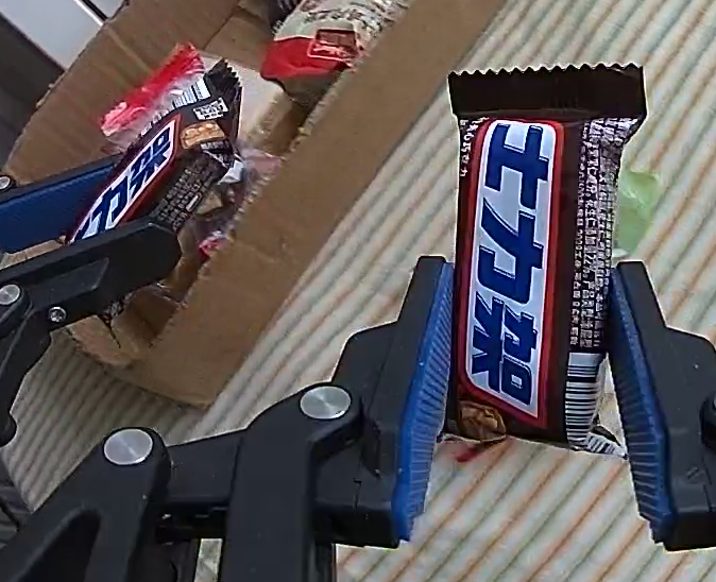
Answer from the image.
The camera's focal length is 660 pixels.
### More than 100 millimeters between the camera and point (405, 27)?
yes

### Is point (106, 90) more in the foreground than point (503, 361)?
no

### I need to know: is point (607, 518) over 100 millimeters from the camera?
yes

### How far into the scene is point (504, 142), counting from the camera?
about 116 millimeters

